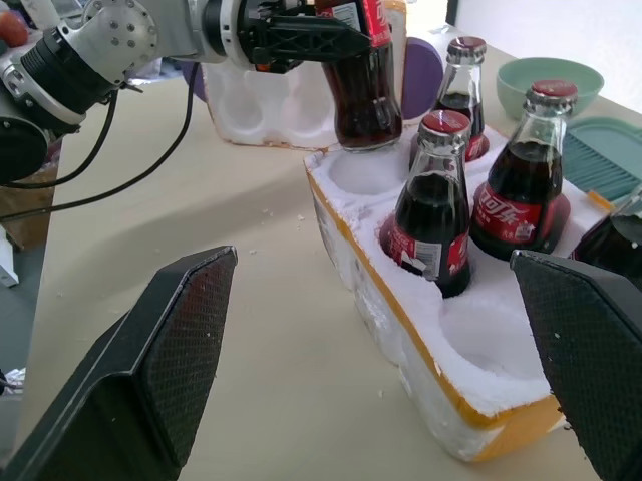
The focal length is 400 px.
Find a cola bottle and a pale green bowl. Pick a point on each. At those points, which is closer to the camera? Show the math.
Cola bottle: at (428, 234), depth ~ 24.6 cm
Pale green bowl: at (518, 74), depth ~ 58.7 cm
Compare the depths: 24.6 < 58.7
Answer: cola bottle
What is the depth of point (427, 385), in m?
0.234
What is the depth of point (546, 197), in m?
0.259
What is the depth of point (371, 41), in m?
0.266
